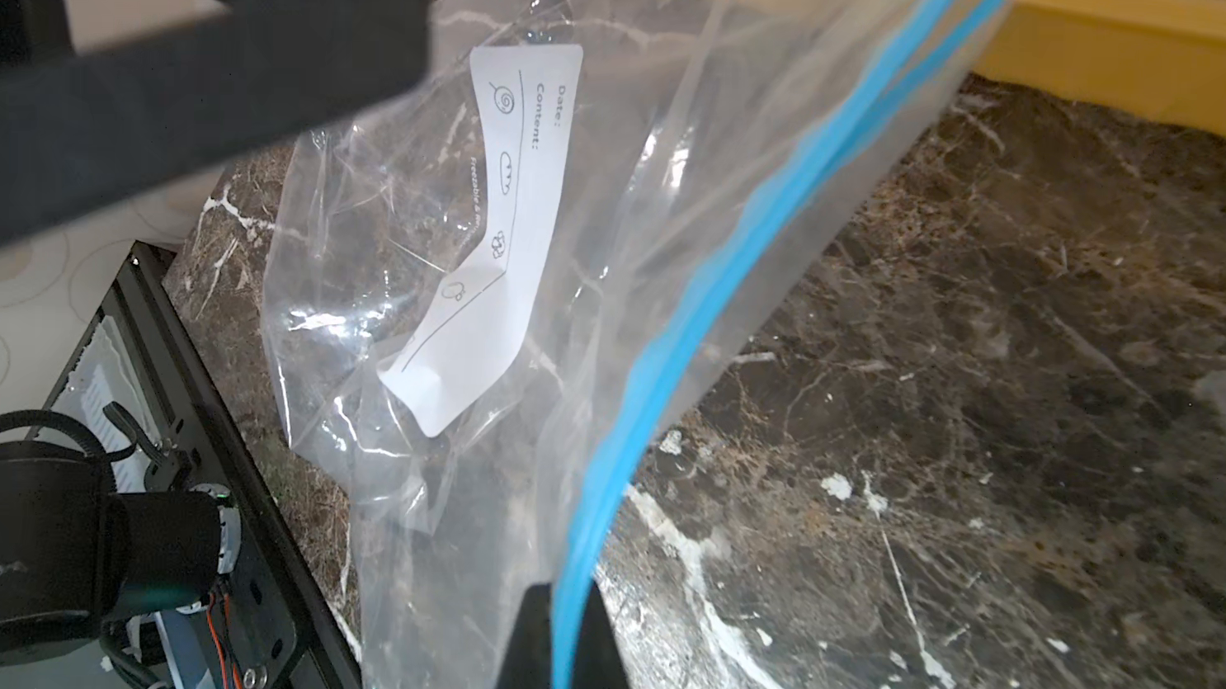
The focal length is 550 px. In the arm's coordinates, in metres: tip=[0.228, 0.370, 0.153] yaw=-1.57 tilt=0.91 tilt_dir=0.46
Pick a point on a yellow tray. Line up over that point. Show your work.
Yellow tray: at (1209, 32)
Where the gripper would land: (746, 549)
Offset right in the image: about 0.129 m
Offset up in the image: about 0.111 m
Image right, in the arm's axes = (cos(yaw), sin(yaw)) = (cos(-1.57), sin(-1.57)) = (0.001, -1.000)
Image up, in the arm's axes = (-sin(yaw), cos(yaw)) = (1.000, 0.001)
Move = offset right * image right + offset up * image up = 0.129 * (0.001, -1.000) + 0.111 * (1.000, 0.001) = (0.111, -0.129) m
New position = tip + move = (0.228, 0.370) + (0.111, -0.129) = (0.339, 0.241) m
Distance to move = sqrt(0.111^2 + (-0.129)^2) = 0.170 m
Lined up already (within 0.02 m)? 0.170 >= 0.02, so no
